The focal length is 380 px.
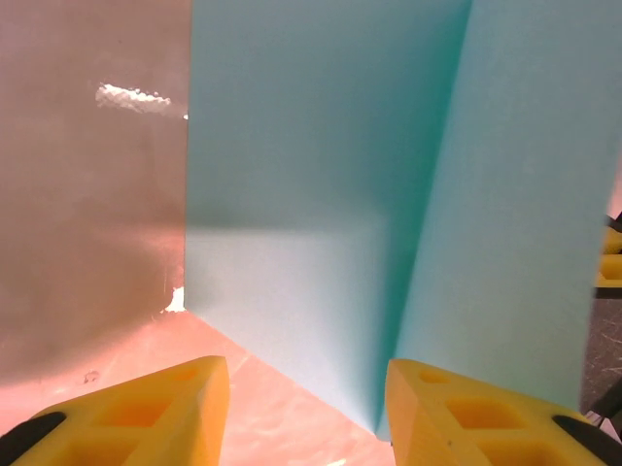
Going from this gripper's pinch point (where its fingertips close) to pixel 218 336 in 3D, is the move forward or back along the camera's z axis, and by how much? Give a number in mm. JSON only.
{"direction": "forward", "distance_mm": 23}

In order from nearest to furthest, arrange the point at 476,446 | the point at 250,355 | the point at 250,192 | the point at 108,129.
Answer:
1. the point at 476,446
2. the point at 108,129
3. the point at 250,192
4. the point at 250,355

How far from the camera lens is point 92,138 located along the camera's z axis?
7.9 centimetres

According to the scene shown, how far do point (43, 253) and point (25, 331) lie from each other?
19 millimetres

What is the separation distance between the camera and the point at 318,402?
15.9 centimetres

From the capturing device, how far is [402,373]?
81mm

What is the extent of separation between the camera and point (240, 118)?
95 mm

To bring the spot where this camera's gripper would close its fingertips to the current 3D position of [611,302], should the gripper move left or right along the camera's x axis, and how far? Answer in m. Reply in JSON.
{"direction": "right", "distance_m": 0.081}

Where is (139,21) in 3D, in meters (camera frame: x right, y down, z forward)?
(-0.033, -0.043, 0.076)

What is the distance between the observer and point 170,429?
60mm

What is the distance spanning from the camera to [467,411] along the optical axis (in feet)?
0.237

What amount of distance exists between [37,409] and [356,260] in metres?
0.101

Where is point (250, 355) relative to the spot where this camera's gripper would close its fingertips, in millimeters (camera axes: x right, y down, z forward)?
(-19, 6, 33)

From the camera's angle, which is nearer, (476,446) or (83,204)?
(476,446)

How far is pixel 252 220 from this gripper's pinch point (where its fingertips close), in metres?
0.044

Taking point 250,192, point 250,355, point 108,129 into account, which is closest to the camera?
point 108,129

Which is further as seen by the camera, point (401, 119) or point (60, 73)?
point (401, 119)

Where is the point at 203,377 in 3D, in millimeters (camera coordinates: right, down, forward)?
(-21, 29, 78)

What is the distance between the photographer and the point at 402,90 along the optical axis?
120mm

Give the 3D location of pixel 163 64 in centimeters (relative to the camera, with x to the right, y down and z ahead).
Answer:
(-3.0, -3.7, 8.1)

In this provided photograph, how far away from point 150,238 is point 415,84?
0.092 m

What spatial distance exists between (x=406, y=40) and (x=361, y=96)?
2.2 cm

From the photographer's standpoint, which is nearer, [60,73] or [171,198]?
[60,73]

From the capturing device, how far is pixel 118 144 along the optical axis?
0.268 feet

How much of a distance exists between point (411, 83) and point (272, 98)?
50 mm

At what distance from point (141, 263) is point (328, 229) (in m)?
0.058

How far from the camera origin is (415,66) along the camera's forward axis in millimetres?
119
